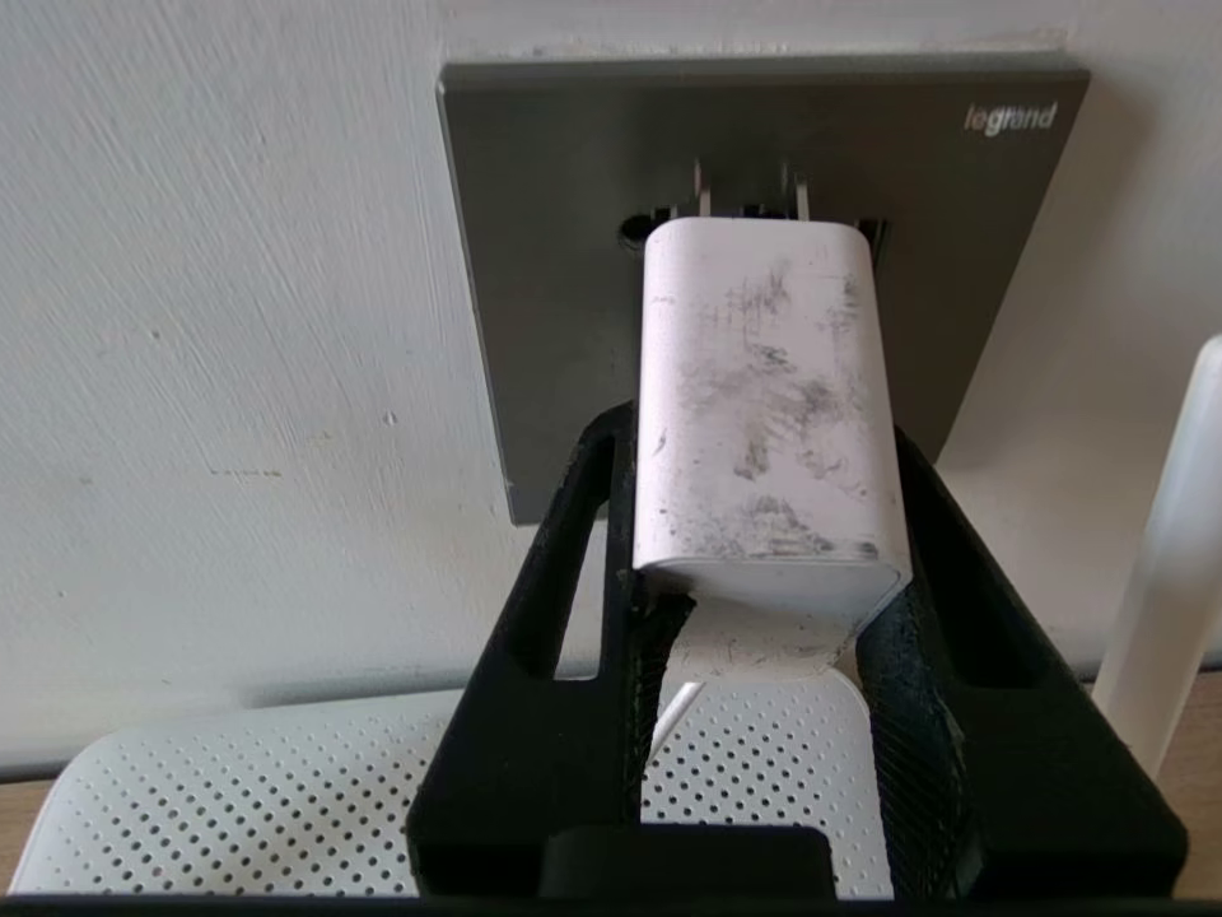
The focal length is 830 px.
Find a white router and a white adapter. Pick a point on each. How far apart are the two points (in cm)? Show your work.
White router: at (238, 817), depth ≈ 20.0 cm
White adapter: at (763, 394), depth ≈ 10.0 cm
Offset in the image plane ≈ 15.0 cm
Depth offset = 20.0 - 10.0 = 10.0 cm
Straight-line distance = sqrt(offset in the image plane^2 + depth offset^2) = sqrt(15.0^2 + 10.0^2) = 18.0 cm
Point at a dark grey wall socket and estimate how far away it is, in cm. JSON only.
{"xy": [544, 256], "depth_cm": 12.5}
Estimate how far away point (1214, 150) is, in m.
0.134
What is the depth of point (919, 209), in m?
0.126
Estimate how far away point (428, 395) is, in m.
0.156
